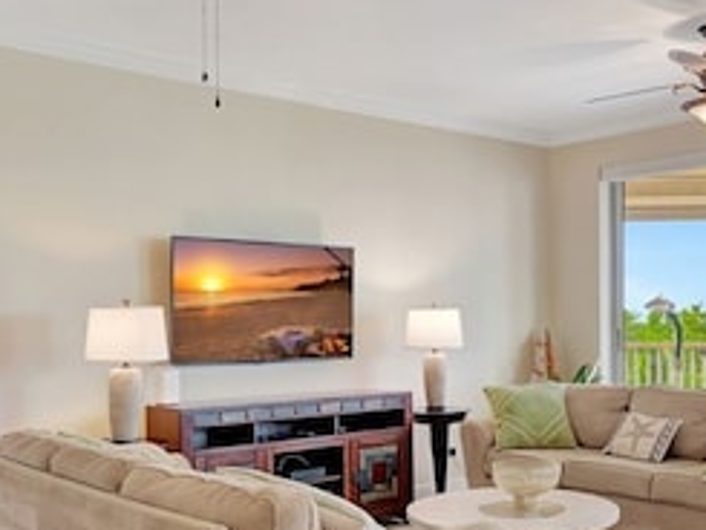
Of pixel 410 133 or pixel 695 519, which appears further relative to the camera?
pixel 410 133

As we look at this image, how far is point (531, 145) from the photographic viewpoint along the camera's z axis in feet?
24.2

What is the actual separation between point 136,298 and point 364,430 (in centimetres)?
157

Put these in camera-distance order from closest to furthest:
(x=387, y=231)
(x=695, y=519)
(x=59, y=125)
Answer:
(x=695, y=519) → (x=59, y=125) → (x=387, y=231)

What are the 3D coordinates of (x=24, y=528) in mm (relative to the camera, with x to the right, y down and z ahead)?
(-1124, 929, 3233)

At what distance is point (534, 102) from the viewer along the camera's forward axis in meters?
6.29

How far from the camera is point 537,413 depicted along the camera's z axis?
5.37 meters

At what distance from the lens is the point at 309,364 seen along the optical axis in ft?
19.3

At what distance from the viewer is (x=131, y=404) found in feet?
15.6

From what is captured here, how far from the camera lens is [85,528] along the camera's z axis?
9.13ft

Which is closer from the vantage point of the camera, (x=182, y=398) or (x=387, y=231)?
(x=182, y=398)

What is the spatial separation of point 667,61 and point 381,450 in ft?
9.71

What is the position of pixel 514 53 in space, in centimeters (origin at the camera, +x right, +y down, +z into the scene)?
(94, -120, 511)

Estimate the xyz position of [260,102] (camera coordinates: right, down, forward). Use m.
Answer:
(-0.55, -1.01, 5.87)

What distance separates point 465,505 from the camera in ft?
12.5

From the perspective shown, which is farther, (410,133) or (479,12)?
(410,133)

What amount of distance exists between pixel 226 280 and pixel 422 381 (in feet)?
5.63

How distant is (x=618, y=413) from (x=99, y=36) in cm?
366

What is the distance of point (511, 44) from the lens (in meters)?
4.95

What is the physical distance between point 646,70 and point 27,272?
3.74 meters

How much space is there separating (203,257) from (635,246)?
3.71 m

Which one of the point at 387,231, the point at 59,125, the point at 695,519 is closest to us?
the point at 695,519

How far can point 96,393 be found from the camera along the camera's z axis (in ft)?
16.8
